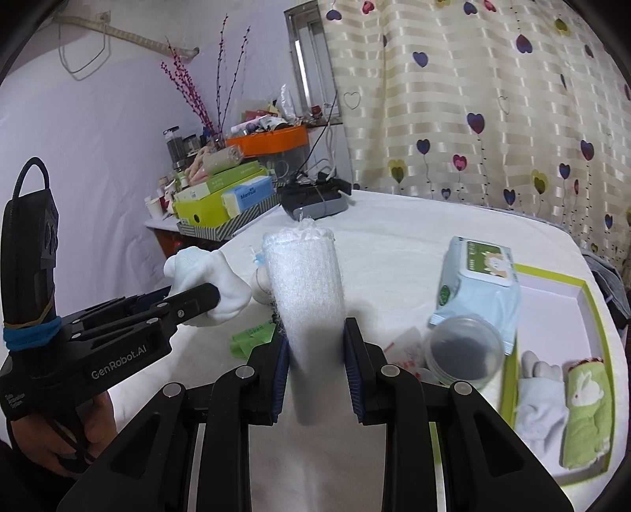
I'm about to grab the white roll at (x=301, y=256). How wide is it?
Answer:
2.8 centimetres
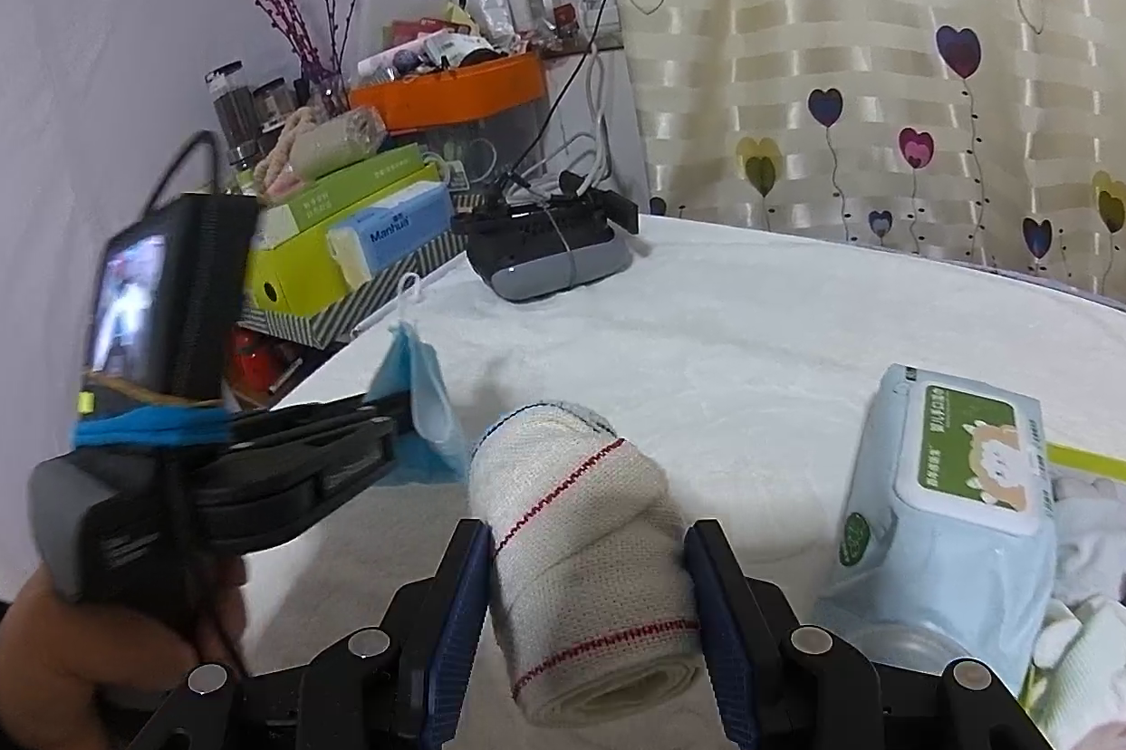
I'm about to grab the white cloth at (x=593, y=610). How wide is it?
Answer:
3.9 centimetres
